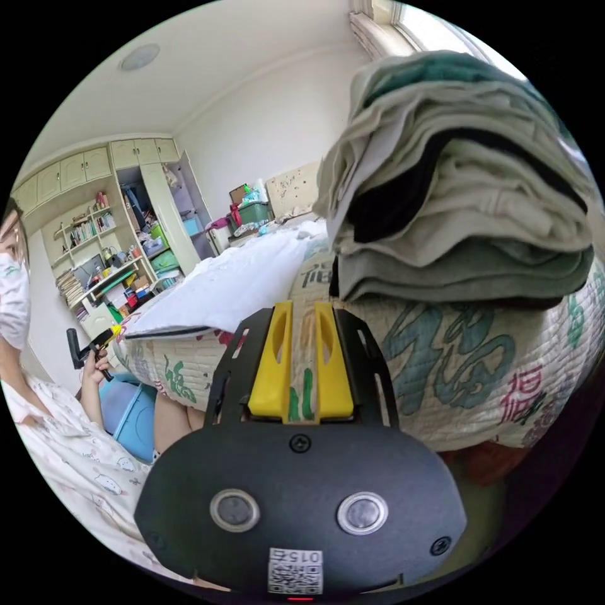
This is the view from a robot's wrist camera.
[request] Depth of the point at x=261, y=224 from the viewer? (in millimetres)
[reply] Roughly 2188 mm from the viewpoint.
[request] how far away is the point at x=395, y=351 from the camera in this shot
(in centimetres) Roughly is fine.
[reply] Maybe 16 cm.
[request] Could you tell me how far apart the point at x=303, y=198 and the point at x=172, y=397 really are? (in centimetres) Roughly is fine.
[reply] 252 cm
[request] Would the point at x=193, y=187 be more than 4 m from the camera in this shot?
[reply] no
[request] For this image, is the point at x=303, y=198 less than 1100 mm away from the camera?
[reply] no
